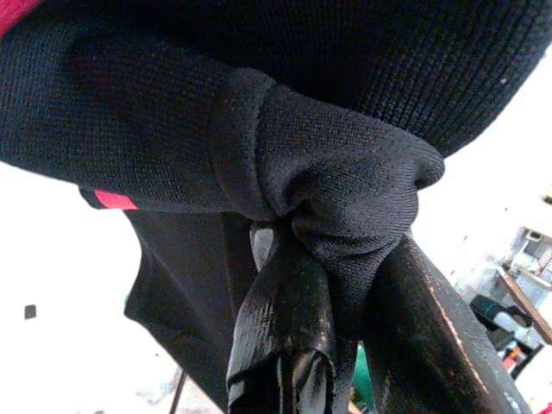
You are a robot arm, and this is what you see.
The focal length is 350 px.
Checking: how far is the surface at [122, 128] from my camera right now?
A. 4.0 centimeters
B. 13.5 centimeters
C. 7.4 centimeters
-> C
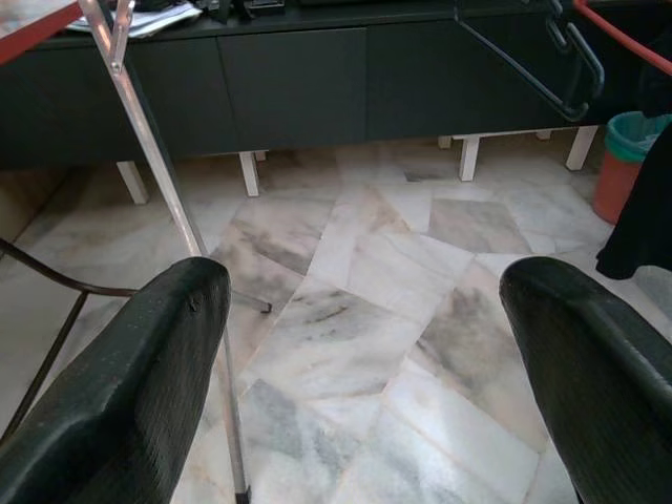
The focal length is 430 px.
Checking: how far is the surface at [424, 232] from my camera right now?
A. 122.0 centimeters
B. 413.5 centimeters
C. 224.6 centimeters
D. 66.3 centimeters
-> A
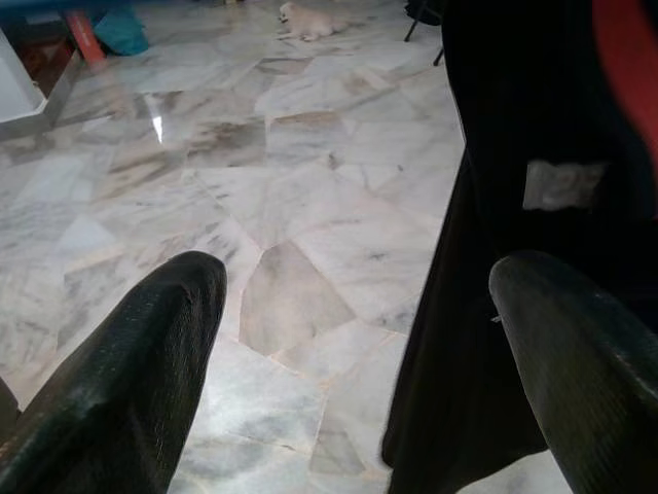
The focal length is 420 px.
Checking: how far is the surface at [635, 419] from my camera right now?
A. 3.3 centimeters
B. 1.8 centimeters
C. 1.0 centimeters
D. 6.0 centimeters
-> D
